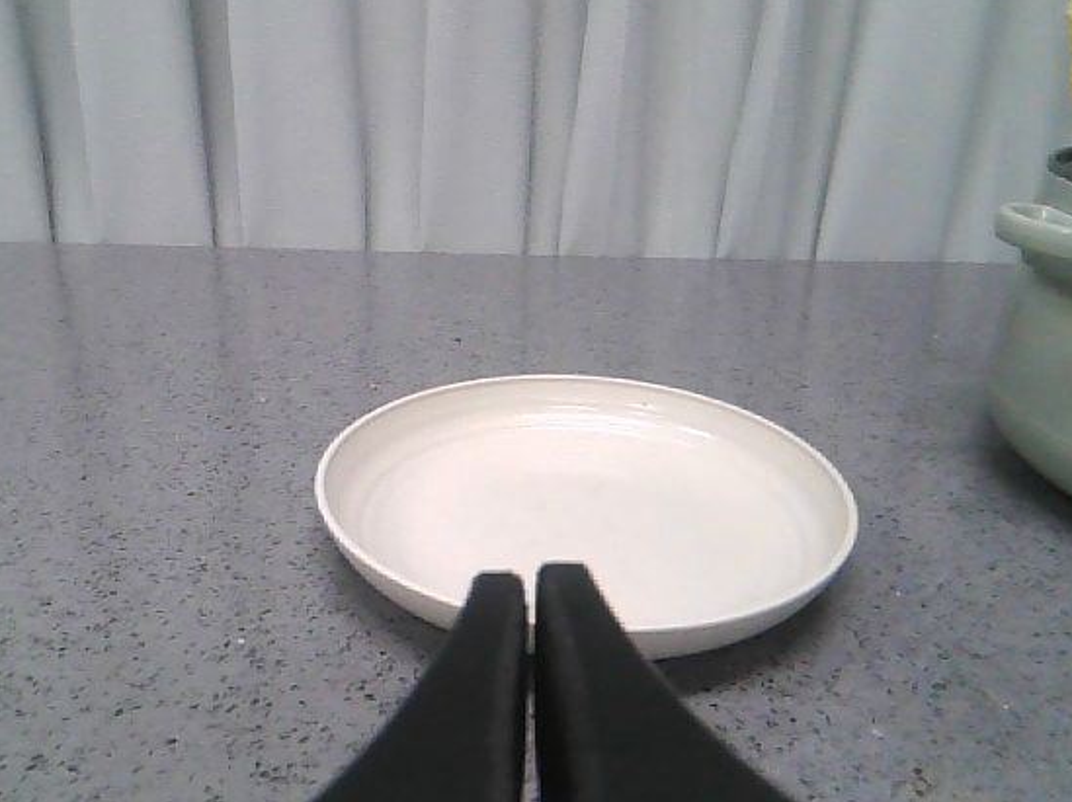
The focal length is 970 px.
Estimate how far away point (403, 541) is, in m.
0.350
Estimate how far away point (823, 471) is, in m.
0.373
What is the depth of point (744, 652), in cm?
31.1
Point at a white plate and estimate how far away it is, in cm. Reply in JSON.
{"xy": [584, 498], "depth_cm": 39.0}
